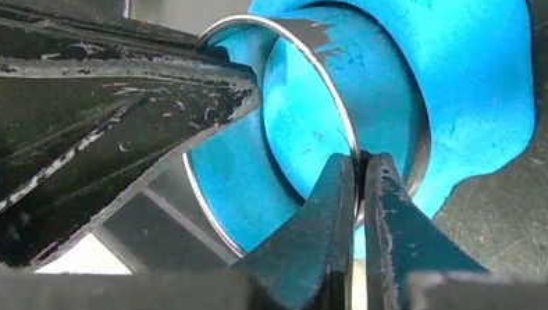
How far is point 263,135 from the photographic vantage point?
19.2cm

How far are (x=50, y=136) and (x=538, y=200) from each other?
121 mm

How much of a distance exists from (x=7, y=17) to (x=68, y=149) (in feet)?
0.114

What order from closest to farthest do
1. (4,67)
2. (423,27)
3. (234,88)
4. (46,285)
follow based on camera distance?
(46,285) < (4,67) < (423,27) < (234,88)

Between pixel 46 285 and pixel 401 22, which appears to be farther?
pixel 401 22

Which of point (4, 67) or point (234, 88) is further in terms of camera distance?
point (234, 88)

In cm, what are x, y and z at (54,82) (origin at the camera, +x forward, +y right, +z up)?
(14.4, -4.9, 1.7)

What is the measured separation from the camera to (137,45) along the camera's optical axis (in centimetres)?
15.3

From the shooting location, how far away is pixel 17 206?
6.16 inches

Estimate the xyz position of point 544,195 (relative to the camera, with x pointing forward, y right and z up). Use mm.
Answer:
(143, 67, -10)

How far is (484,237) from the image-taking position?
15.9cm

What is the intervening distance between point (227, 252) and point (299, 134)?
8.7 cm

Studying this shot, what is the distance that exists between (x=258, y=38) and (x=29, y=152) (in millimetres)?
65

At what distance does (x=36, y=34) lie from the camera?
5.26 inches

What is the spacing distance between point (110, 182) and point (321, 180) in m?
0.070

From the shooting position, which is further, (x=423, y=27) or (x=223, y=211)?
(x=223, y=211)

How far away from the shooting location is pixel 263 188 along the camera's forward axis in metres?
0.189

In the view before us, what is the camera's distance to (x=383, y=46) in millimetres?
155

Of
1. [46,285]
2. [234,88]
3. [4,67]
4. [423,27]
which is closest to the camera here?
[46,285]

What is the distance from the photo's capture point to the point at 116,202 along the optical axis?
0.168 metres

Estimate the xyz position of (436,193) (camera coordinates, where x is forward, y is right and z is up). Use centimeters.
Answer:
(16.5, 4.6, -1.1)

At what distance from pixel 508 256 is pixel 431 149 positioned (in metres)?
0.035

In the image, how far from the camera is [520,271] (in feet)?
0.508
